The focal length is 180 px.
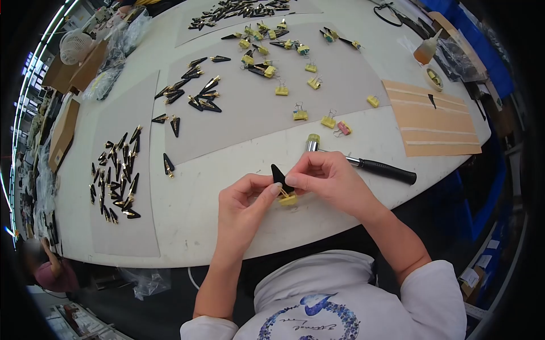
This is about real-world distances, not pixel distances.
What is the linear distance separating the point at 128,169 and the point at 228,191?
32.5 centimetres

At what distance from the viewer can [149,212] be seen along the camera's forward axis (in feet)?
1.033

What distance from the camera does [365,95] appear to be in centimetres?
32.2

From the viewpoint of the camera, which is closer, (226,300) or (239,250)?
(239,250)

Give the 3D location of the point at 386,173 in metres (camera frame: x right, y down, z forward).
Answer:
(0.223, 0.004, 0.276)

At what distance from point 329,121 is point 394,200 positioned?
20.2 centimetres

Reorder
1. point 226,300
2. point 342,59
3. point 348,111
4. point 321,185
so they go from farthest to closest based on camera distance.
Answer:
1. point 342,59
2. point 348,111
3. point 226,300
4. point 321,185

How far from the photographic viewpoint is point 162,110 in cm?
37.3

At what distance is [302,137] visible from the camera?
1.039ft

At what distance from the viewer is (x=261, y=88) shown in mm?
351

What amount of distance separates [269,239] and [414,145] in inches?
14.49

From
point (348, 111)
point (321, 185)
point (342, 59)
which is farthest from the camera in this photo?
point (342, 59)

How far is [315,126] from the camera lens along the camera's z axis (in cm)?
31.8

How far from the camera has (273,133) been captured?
1.064ft

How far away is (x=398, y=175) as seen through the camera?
27.1 cm

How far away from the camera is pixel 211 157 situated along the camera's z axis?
0.328 m

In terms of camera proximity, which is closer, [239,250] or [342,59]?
[239,250]

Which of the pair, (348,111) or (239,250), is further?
(348,111)

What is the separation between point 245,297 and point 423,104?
0.741 m

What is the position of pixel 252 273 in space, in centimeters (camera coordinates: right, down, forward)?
(-4.1, 27.7, 41.6)

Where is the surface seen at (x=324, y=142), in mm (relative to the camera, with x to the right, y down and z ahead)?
(104, -54, 310)

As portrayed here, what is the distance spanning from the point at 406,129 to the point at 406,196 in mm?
152

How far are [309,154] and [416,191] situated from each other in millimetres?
268
